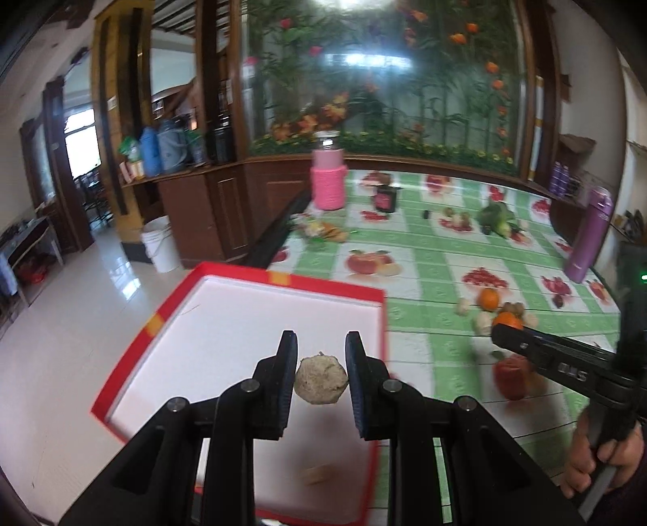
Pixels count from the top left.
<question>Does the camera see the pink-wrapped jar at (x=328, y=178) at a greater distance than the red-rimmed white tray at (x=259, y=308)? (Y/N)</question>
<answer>Y</answer>
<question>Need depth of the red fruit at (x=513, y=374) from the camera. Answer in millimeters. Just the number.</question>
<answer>209</answer>
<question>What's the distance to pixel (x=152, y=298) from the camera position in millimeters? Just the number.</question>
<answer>1451</answer>
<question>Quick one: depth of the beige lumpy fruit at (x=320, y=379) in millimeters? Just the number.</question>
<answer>106</answer>
